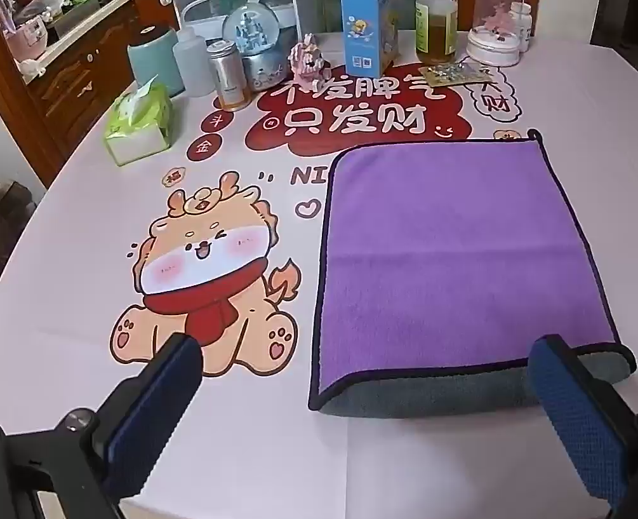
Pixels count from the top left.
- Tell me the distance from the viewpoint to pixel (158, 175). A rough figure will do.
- 21 in
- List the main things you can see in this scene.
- In view are a purple and grey cloth, a green tissue pack, a silver can, a snow globe, a blue box, a bottle of amber liquid, a pink figurine and a table cover printed with a cartoon animal, with two gripper jaws in front.
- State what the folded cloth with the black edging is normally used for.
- It is normally used for wiping or drying surfaces.
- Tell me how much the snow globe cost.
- I can't tell what the snow globe cost from a photo.
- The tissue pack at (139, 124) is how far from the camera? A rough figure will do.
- 21 in
